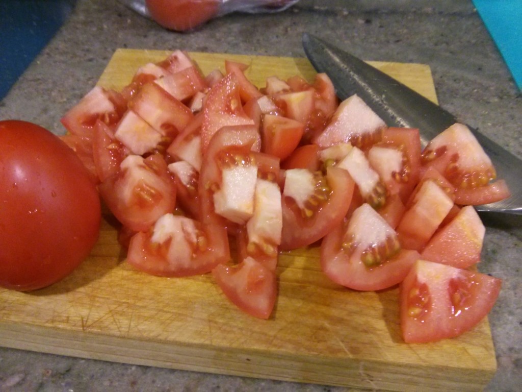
> Find the true width of the tomato slice @ (219,159).
2.3cm
> Can you tell how far the tomato slice @ (219,159) is from the camera?
29.8cm
